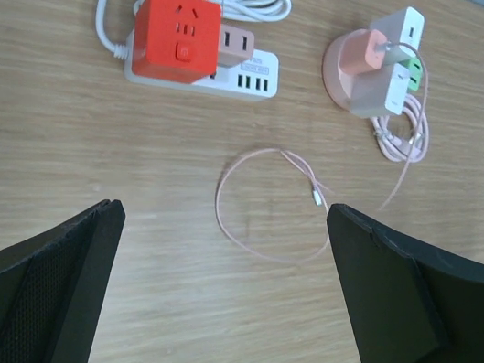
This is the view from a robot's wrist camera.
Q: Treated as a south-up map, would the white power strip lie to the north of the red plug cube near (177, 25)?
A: yes
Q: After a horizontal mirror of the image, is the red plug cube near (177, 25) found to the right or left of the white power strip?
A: right
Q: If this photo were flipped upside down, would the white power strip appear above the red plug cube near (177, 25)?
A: yes
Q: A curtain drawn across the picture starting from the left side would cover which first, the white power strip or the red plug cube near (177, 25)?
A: the red plug cube
